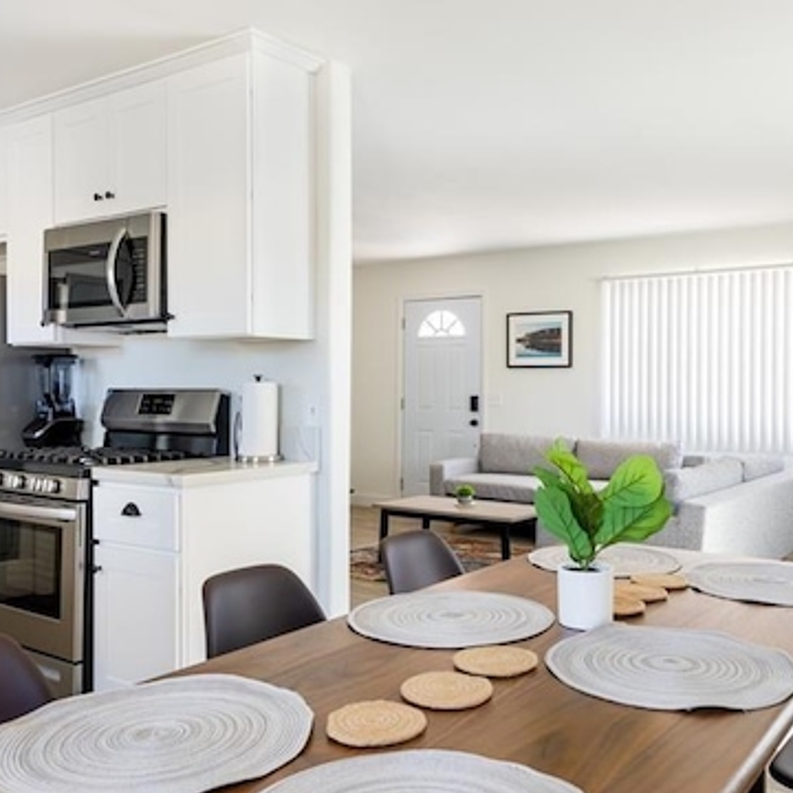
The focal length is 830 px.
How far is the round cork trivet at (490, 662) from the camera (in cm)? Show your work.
Endpoints: (452, 663), (539, 660)
Actual size ~ 14.3 cm
Apparent size = sqrt((539 - 452)**2 + (663 - 660)**2) = 87 px
Distance = focal length * actual size / apparent size = 830 * 14.3 / 87 = 136.4 cm
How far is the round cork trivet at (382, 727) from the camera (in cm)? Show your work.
Endpoints: (325, 726), (427, 721)
Actual size ~ 13.8 cm
Apparent size = sqrt((427 - 325)**2 + (726 - 721)**2) = 102 px
Distance = focal length * actual size / apparent size = 830 * 13.8 / 102 = 112.3 cm
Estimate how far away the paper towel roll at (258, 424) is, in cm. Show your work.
Endpoints: (260, 376), (257, 462)
Actual size ~ 34.3 cm
Apparent size = sqrt((260 - 257)**2 + (462 - 376)**2) = 86 px
Distance = focal length * actual size / apparent size = 830 * 34.3 / 86 = 331.0 cm
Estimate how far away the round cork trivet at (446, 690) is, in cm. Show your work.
Endpoints: (399, 690), (493, 690)
Actual size ~ 14.2 cm
Apparent size = 493 - 399 = 94 px
Distance = focal length * actual size / apparent size = 830 * 14.2 / 94 = 125.4 cm
